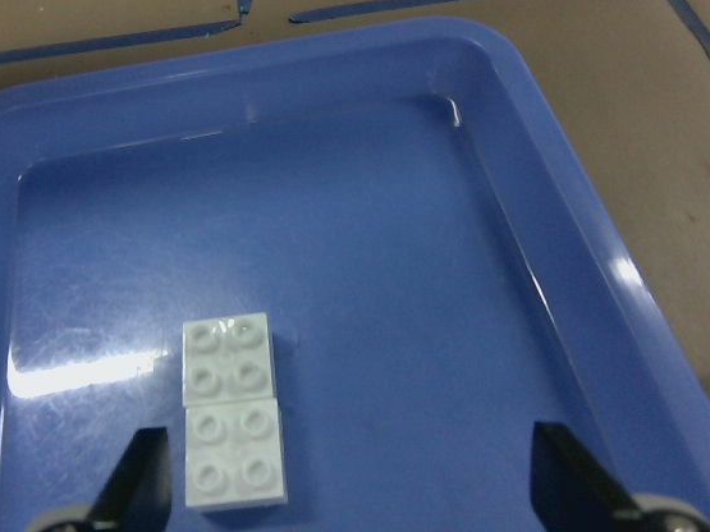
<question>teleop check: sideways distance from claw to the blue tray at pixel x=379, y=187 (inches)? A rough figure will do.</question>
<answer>right: 1</answer>
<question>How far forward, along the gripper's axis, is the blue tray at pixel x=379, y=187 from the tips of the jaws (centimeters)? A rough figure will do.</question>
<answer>12</answer>
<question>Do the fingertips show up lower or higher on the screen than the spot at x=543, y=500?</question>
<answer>higher</answer>
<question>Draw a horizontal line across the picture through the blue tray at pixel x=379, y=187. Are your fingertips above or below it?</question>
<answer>below</answer>
